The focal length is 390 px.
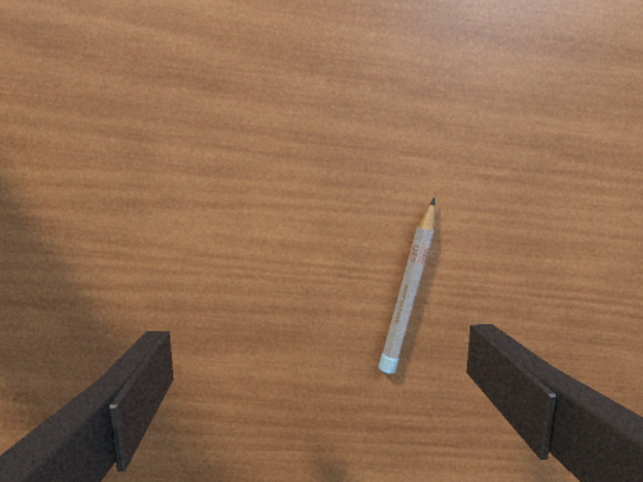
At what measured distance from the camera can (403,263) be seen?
19.6cm

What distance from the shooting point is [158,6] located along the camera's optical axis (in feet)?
0.539

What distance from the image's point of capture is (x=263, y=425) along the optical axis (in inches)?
8.16

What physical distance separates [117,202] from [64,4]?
0.086 metres

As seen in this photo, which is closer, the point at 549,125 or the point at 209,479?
the point at 549,125

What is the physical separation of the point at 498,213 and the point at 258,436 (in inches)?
6.60

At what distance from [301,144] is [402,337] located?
10.5cm

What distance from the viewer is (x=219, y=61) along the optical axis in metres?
0.171

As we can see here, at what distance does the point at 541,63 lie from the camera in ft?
0.601

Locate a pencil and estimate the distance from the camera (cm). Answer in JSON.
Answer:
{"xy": [408, 291], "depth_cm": 19.1}

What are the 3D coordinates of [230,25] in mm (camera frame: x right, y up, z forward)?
(-40, 93, 168)

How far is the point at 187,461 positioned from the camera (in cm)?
20.8

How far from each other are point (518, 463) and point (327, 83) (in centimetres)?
22.6

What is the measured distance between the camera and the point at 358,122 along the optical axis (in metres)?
0.181

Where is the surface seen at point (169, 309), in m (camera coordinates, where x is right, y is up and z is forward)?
(-0.075, -0.034, 0.190)

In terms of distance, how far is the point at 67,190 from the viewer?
0.175 m
